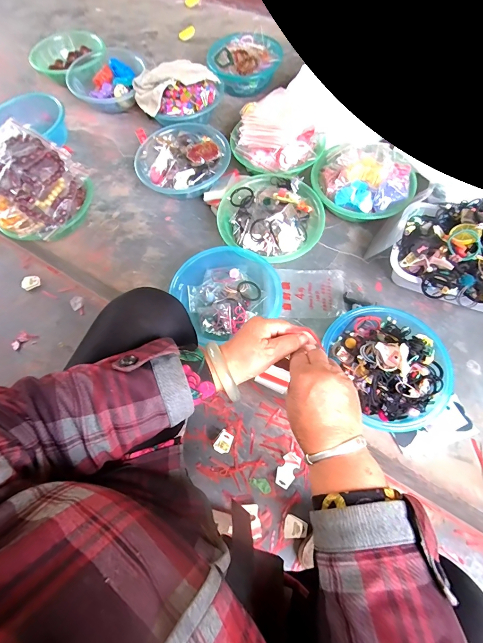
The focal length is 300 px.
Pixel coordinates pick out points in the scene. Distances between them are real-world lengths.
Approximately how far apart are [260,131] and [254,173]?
0.088m

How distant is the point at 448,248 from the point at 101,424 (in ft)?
2.115

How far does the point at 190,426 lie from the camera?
760 mm

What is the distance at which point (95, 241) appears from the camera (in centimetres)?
75.4

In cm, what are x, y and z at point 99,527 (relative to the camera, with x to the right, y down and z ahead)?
(-9.4, 13.6, 20.2)

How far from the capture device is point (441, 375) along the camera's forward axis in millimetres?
541

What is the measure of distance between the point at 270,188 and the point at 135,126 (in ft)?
1.703

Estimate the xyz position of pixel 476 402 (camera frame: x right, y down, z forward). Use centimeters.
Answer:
(45.2, 15.7, 58.8)

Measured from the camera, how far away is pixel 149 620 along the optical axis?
17.0 centimetres

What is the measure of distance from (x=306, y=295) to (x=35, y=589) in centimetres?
62.0

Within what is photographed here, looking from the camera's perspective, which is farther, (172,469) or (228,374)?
(172,469)

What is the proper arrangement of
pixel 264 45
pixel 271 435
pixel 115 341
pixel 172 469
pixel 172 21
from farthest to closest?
pixel 172 21 > pixel 264 45 > pixel 271 435 > pixel 172 469 > pixel 115 341

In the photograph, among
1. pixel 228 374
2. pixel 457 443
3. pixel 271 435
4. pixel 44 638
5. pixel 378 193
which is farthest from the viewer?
pixel 271 435

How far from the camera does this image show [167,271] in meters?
0.715

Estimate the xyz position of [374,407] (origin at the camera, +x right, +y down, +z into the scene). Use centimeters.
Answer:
(24.5, 15.9, 56.3)

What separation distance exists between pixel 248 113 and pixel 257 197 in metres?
0.211

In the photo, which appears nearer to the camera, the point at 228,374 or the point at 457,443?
the point at 228,374

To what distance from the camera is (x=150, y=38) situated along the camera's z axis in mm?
1102

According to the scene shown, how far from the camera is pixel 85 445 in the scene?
292 mm

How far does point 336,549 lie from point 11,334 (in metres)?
1.010

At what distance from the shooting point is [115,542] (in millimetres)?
198

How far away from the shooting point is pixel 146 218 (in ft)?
2.606

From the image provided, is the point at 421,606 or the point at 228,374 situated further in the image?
the point at 228,374
